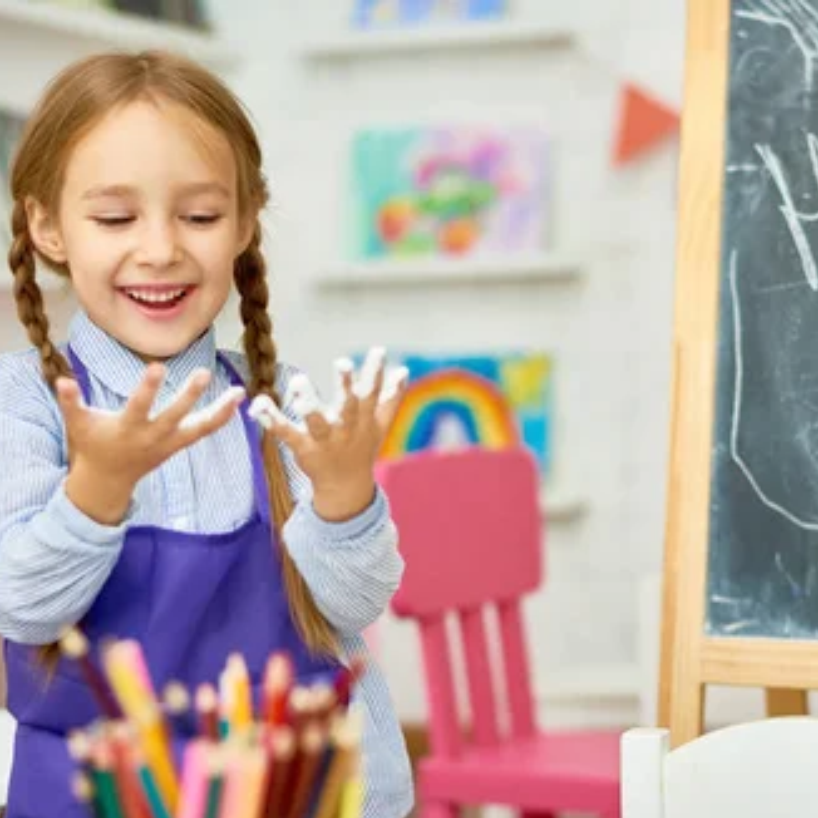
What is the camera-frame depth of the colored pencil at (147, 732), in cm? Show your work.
Edge pixels: (115, 641), (174, 814)
Physical span across the line of sight ≈ 8.5 cm
Span in the image = √((174 - 115)² + (814 - 641)²) = 183 px
Focal length ≈ 3170 px
Depth = focal length × physical span / span in the image = 3170 × 8.5 / 183 = 147.2 cm
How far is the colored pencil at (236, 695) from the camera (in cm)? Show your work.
Edge pixels: (235, 653), (238, 736)
Physical span across the line of sight ≈ 3.9 cm
Span in the image = √((238 - 235)² + (736 - 653)²) = 83 px
Depth = focal length × physical span / span in the image = 3170 × 3.9 / 83 = 149.0 cm
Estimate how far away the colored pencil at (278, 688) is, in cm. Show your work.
Edge pixels: (282, 652), (271, 724)
Physical span across the line of sight ≈ 3.4 cm
Span in the image = √((282 - 271)² + (724 - 652)²) = 73 px
Depth = focal length × physical span / span in the image = 3170 × 3.4 / 73 = 147.6 cm
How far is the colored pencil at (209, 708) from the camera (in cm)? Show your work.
Edge pixels: (206, 683), (210, 740)
Physical span across the line of sight ≈ 2.7 cm
Span in the image = √((210 - 206)² + (740 - 683)²) = 57 px
Depth = focal length × physical span / span in the image = 3170 × 2.7 / 57 = 150.2 cm
